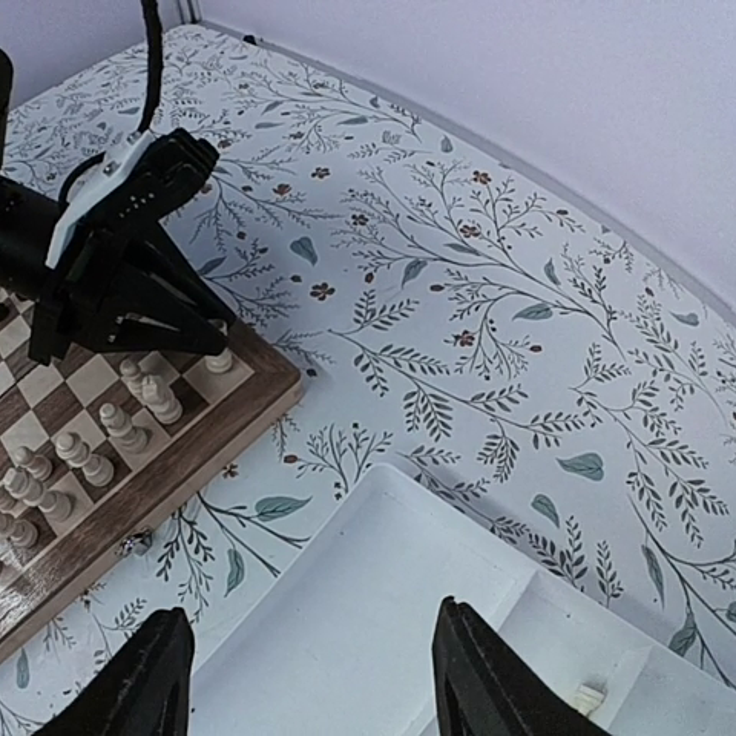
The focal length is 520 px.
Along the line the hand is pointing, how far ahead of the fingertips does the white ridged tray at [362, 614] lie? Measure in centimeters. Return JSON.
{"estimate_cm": 11.3}
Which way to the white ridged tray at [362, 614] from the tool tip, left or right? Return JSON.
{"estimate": "right"}
